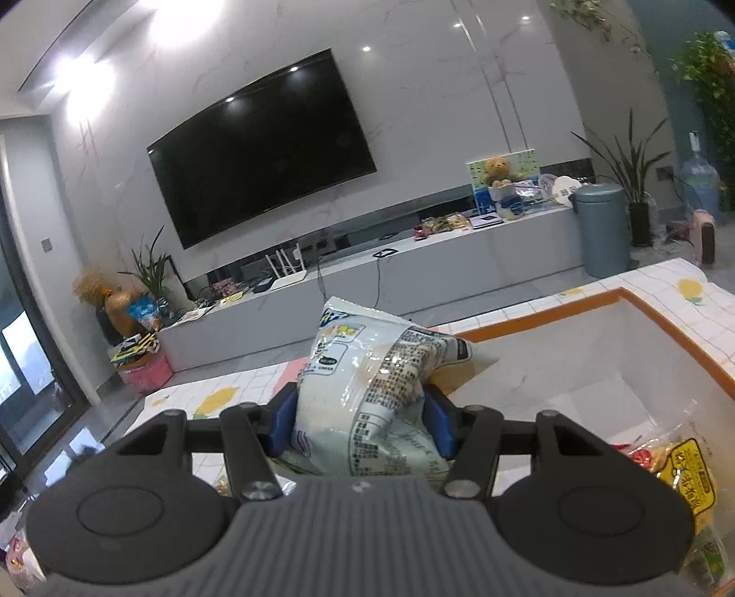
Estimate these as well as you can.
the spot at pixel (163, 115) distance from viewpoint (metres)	1.55
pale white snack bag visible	1
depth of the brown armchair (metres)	not found
